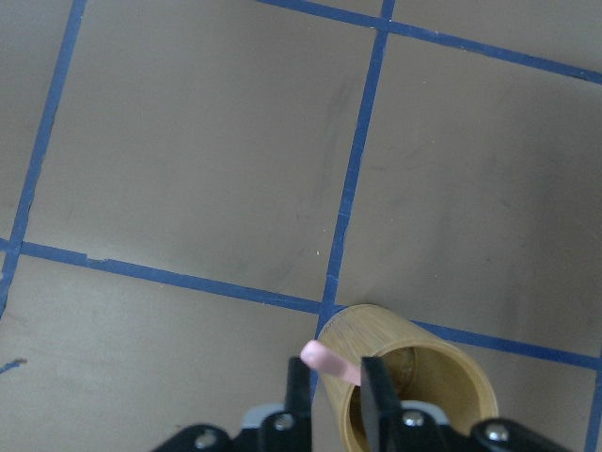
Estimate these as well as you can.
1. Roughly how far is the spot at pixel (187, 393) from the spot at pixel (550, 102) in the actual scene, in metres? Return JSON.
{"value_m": 0.376}
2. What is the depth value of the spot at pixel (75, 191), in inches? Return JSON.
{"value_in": 13.2}
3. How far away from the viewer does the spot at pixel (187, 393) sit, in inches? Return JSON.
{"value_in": 13.2}
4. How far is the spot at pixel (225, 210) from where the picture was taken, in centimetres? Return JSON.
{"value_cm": 34.3}
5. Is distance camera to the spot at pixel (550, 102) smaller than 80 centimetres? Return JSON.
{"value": true}
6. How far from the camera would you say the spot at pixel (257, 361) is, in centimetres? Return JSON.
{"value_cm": 33.9}
